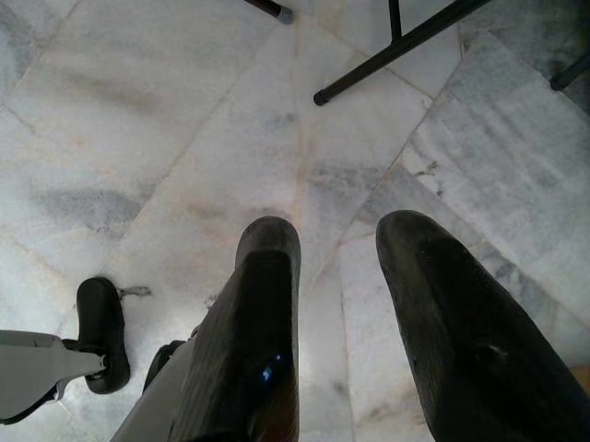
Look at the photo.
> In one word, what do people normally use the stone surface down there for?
Walking
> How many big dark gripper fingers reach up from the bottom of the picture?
Two fingers
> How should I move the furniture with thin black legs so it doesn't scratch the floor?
Lift it, don't drag it
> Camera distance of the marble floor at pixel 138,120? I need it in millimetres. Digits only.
658
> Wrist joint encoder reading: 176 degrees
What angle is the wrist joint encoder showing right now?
The wrist joint encoder reads 176 degrees.
